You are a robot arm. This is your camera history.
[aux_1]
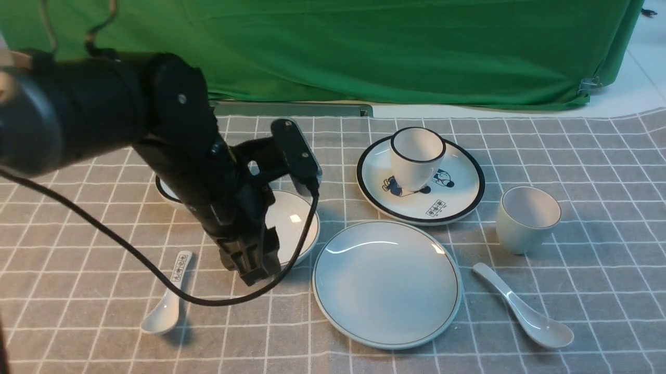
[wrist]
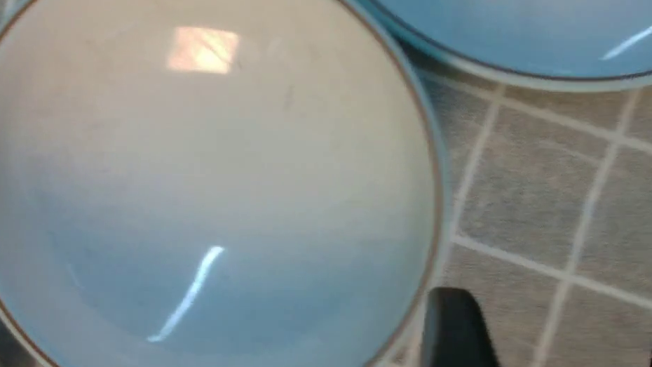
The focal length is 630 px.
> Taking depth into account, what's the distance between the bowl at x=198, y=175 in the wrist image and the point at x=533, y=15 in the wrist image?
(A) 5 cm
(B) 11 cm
B
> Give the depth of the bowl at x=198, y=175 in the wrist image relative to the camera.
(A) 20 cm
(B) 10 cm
A
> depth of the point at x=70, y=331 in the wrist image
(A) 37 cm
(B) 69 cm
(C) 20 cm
C
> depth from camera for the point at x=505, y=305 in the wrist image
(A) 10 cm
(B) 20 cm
B
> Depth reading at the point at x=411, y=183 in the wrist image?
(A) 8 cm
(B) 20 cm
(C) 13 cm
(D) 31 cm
B
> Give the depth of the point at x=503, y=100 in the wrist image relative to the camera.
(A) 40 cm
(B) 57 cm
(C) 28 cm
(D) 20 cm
D
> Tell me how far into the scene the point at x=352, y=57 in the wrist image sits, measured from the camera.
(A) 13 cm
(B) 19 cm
B
